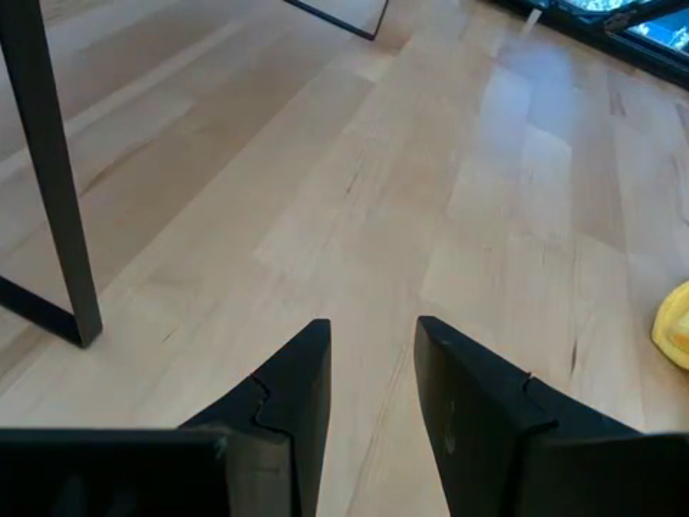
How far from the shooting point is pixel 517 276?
1.021 ft

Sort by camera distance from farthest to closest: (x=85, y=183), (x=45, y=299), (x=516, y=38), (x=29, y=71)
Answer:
(x=516, y=38)
(x=85, y=183)
(x=45, y=299)
(x=29, y=71)

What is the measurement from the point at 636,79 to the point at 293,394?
0.731 meters

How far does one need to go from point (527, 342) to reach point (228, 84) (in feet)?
0.915

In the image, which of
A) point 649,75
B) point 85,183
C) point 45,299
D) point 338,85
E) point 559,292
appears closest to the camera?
point 45,299

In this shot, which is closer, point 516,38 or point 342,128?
point 342,128

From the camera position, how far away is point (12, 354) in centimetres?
18.5

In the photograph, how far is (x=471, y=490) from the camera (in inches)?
2.92

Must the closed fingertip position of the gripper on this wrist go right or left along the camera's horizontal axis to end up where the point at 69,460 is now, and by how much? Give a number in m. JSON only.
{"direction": "left", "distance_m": 0.026}

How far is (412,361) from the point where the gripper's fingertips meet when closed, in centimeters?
14.2

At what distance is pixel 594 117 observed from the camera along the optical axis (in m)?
0.511

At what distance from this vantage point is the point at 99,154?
27.0 centimetres

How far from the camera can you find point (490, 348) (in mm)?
266

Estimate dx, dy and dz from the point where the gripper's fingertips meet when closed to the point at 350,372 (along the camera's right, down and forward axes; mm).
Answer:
(-2, 36, 120)

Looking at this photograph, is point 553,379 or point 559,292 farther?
point 559,292

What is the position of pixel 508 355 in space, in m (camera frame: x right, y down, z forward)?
(0.093, 0.055, 0.266)

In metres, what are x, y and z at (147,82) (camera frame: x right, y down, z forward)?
(-0.141, -0.126, 0.326)

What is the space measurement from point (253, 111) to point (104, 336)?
0.204 m

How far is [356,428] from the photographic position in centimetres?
21.2

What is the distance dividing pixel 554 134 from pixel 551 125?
0.058 ft

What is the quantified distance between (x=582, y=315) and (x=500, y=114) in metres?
0.227

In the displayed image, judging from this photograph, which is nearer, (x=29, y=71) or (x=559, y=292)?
(x=29, y=71)

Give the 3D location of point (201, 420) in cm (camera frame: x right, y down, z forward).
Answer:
(-1.9, 2.2, 6.2)

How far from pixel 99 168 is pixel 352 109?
0.202 m

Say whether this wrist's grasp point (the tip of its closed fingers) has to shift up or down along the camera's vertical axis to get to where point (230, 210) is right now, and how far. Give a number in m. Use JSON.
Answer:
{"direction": "up", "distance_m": 0.049}

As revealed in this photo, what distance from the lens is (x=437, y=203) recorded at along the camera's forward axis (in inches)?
13.23

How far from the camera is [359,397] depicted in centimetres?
22.2
